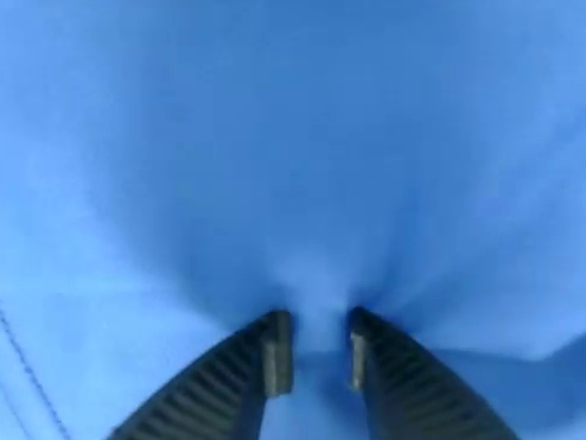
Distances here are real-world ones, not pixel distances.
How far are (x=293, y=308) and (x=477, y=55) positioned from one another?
0.068 metres

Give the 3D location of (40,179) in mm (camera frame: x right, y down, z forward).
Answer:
(-52, -8, 114)

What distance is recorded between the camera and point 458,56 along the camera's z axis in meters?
0.102

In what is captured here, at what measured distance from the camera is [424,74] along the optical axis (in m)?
0.104

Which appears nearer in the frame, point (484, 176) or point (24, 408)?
point (484, 176)

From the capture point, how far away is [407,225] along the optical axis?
0.118m

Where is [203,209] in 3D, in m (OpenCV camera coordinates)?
(-0.019, -0.002, 0.117)

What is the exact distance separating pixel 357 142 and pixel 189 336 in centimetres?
6.1

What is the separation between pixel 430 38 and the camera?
101 mm

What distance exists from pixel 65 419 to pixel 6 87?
82mm

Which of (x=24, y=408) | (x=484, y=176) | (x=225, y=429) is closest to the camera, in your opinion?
(x=225, y=429)

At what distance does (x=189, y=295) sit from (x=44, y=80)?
5.3 cm

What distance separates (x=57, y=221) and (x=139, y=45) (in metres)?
0.042

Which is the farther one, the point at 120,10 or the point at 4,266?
the point at 4,266

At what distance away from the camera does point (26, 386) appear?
13.4 cm

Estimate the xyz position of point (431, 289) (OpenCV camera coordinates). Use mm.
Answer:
(32, 16, 123)

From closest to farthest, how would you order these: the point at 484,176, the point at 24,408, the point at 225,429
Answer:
the point at 225,429 < the point at 484,176 < the point at 24,408

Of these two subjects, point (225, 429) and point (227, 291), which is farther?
point (227, 291)

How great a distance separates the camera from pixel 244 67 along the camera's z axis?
0.344 feet

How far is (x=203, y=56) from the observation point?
0.341ft

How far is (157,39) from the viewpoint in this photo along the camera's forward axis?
103 mm

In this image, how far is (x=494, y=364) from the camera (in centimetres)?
12.9

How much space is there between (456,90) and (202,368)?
0.241 feet
